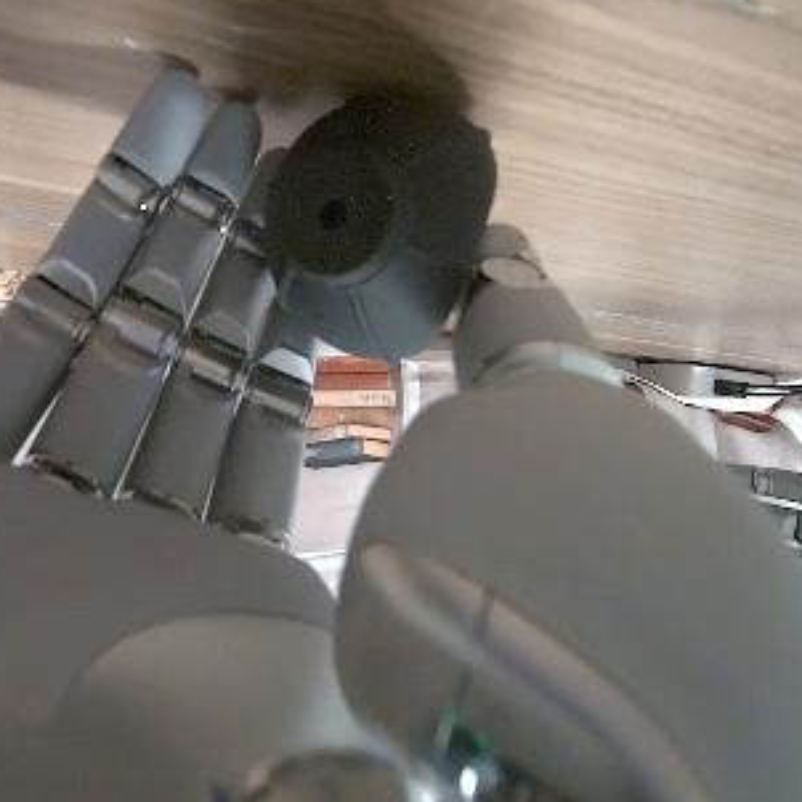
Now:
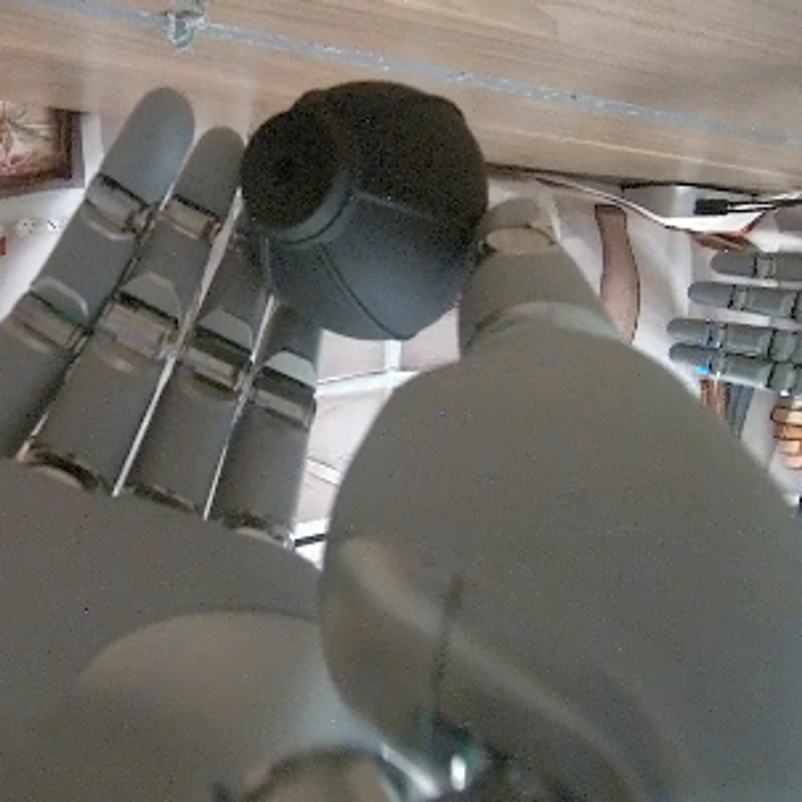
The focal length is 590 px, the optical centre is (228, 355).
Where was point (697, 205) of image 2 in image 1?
[715, 386]
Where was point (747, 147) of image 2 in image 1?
[756, 347]
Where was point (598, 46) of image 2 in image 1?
[589, 283]
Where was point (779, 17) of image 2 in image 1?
[757, 280]
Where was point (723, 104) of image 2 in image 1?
[722, 322]
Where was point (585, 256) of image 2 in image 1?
hidden
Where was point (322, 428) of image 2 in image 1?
hidden
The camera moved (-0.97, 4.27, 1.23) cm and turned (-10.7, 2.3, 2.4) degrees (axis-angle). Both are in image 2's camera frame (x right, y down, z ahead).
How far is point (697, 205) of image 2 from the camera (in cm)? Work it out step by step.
In image 1: (715, 386)
Lens distortion: small, but non-square pixels can throw off triangulation
Depth by eye ≈ 72.9 cm
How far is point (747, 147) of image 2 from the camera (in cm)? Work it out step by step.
In image 1: (756, 347)
Lens distortion: small, but non-square pixels can throw off triangulation
Depth by eye ≈ 51.1 cm
